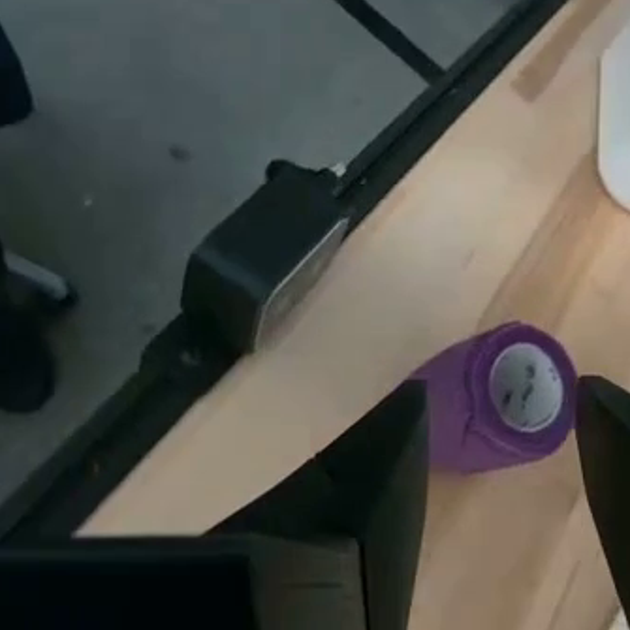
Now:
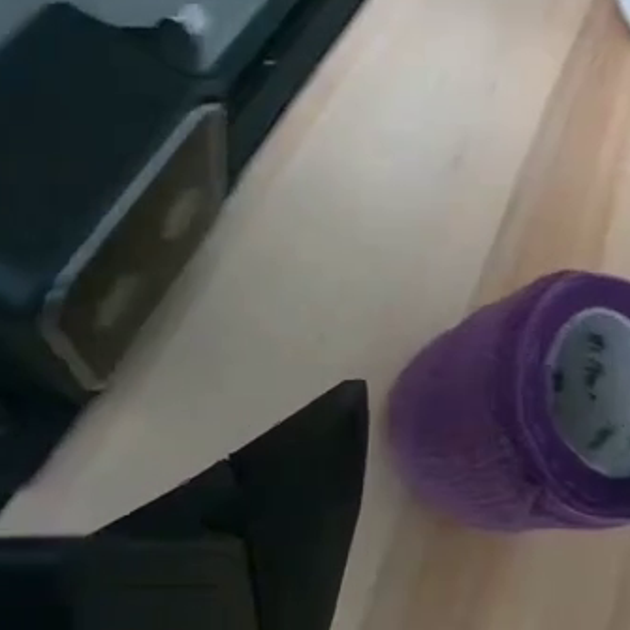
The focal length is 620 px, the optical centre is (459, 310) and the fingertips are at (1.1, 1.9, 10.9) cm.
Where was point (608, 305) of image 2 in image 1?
[535, 344]
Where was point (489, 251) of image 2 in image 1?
[483, 313]
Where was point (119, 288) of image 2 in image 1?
[285, 298]
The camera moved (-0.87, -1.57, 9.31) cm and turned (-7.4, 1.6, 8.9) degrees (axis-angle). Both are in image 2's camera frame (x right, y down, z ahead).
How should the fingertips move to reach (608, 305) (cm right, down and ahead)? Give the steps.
Same point in image 1: (535, 344)
Lens distortion: small
Without the rotation = (535, 344) rotated by (7.4, -1.6, -8.9) degrees = (516, 253)
Shift in x = 516 - 608 = -92 px
Pixels from centre = 516 - 459 = 57 px
Depth = (focal length * move right - pixels from centre * move ahead) / shift = (620 * (-0.87) - 57 * 9.31) / (-92) = (-539.4 - 530.67) / (-92) = -1070.07 / (-92) = 11.6 cm
Right of the camera = (x - centre x) * depth / focal length = (608 - 459) * 11.6 / 620 = 2.8 cm
Down from the camera = (y - centre y) * depth / focal length = (305 - 310) * 11.6 / 620 = -0.1 cm
Offset = (right, down, depth) - fingertips = (2.8, -0.1, 11.6) - (1.1, 1.9, 10.9) = (1.7, -2.0, 0.7) cm
Between the fingers? maybe
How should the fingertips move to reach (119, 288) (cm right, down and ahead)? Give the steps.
Same point in image 1: (285, 298)
Lens distortion: small
Without the rotation = (285, 298) rotated by (7.4, -1.6, -8.9) degrees = (259, 246)
Shift in x = 259 - 119 = 140 px
Pixels from centre = 259 - 459 = -200 px
Depth = (focal length * move right - pixels from centre * move ahead) / shift = (620 * (-0.87) - (-200) * 9.31) / 140 = (-539.4 - (-1862)) / 140 = 1322.6 / 140 = 9.4 cm
Right of the camera = (x - centre x) * depth / focal length = (119 - 459) * 9.4 / 620 = -5.2 cm
Down from the camera = (y - centre y) * depth / focal length = (288 - 310) * 9.4 / 620 = -0.3 cm
Offset = (right, down, depth) - fingertips = (-5.2, -0.3, 9.4) - (1.1, 1.9, 10.9) = (-6.3, -2.2, -1.5) cm
Between the fingers? no
